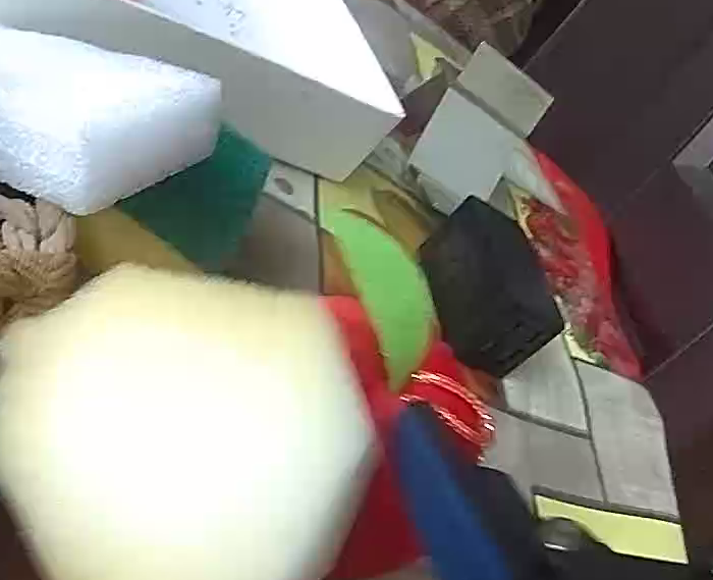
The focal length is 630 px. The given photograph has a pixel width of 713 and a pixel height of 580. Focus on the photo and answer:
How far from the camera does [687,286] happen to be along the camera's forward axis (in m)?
0.614

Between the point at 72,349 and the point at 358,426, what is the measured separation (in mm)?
50

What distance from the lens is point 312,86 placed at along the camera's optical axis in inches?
8.40

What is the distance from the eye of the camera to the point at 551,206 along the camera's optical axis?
43.8 centimetres

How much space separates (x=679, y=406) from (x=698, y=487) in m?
0.183

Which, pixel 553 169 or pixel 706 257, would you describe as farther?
pixel 553 169

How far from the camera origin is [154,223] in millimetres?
150

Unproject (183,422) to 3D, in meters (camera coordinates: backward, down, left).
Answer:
(-0.094, 0.021, 0.026)

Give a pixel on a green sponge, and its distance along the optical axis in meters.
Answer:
(206, 204), 0.159 meters

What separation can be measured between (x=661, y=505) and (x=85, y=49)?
31.1 centimetres

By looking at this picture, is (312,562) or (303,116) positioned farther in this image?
(303,116)

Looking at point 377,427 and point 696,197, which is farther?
point 696,197

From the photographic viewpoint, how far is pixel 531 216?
40.0 centimetres

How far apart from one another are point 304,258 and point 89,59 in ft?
0.357

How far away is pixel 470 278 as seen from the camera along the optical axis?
0.249 metres

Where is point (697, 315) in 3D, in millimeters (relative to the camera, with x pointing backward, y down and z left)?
(-588, 32, -360)

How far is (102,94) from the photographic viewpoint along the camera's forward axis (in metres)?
0.113

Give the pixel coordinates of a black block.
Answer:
[490, 282]

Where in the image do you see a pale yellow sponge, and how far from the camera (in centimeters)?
(181,450), 9.1 centimeters

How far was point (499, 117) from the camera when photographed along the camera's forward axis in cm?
32.8
